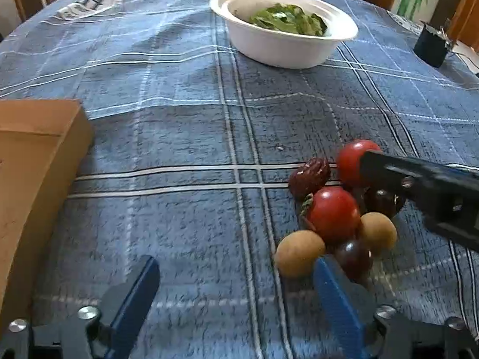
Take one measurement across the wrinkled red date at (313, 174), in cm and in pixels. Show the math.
Actual size ≈ 3.1 cm
Opposite edges: (290, 192), (329, 163)
Apparent size = √((329 − 290)² + (192 − 163)²) = 49 px
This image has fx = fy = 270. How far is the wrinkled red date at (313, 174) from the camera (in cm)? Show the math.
Distance = focal length × actual size ÷ apparent size = 270 × 3.1 ÷ 49 = 17.1 cm
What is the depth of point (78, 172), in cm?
16.8
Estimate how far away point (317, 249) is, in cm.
13.2
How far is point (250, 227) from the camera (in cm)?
15.5
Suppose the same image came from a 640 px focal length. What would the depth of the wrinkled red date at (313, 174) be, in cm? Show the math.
Distance = focal length × actual size ÷ apparent size = 640 × 3.1 ÷ 49 = 40.5 cm
